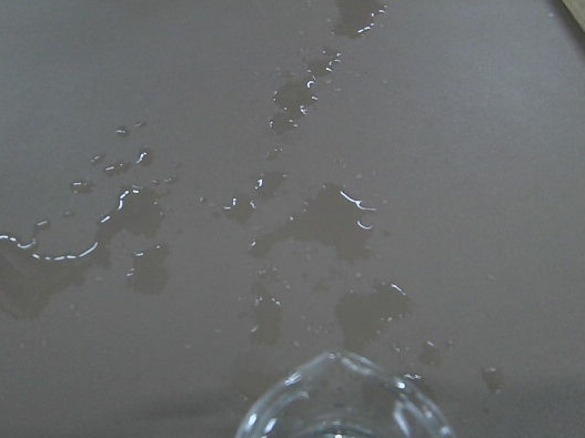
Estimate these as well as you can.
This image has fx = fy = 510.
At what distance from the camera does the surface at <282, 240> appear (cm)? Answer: 22.4 cm
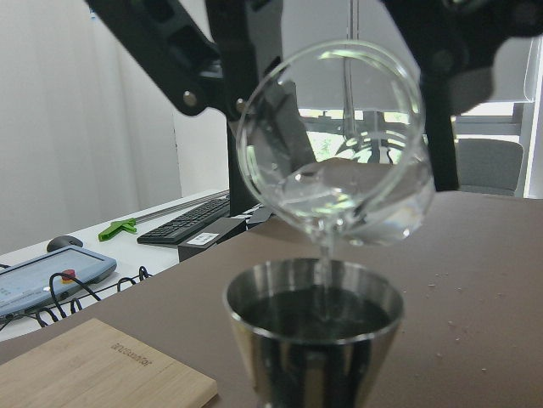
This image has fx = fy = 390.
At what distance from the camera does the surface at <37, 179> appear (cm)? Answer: 239.0 cm
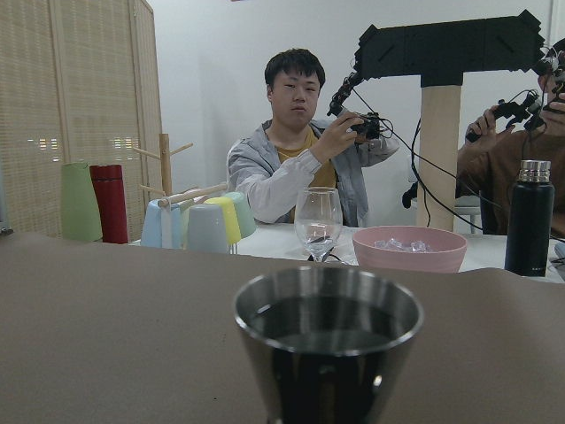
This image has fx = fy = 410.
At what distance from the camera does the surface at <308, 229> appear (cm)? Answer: 63.9 cm
